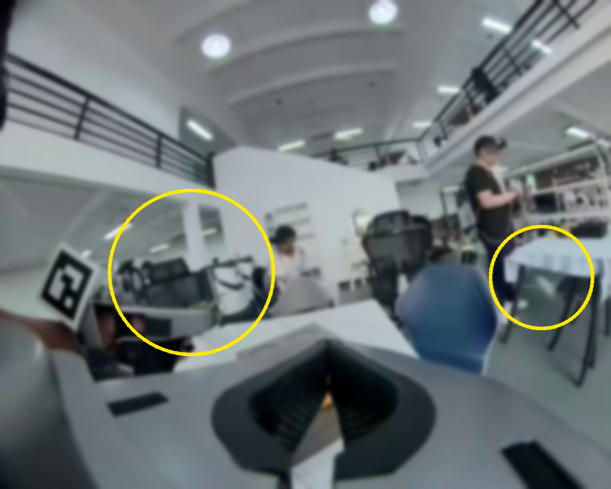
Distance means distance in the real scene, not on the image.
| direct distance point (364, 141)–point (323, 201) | 5.55 metres |
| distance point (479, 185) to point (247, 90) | 5.97 metres |
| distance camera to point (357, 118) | 5.88 metres |
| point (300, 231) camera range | 3.70 metres |
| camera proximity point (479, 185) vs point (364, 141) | point (479, 185) |
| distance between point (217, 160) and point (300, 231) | 2.69 metres |
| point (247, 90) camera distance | 4.37 metres |
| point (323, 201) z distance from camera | 3.66 metres |
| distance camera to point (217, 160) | 4.07 metres |
